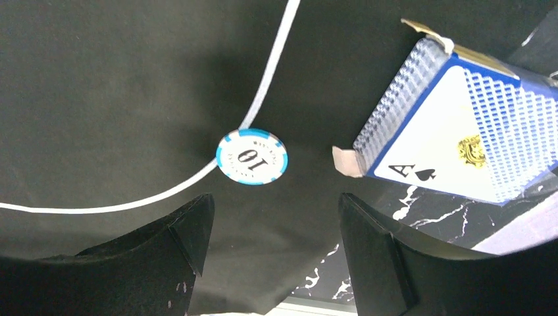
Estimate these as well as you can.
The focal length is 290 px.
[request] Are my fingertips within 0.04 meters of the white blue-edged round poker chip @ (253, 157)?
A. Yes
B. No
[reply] A
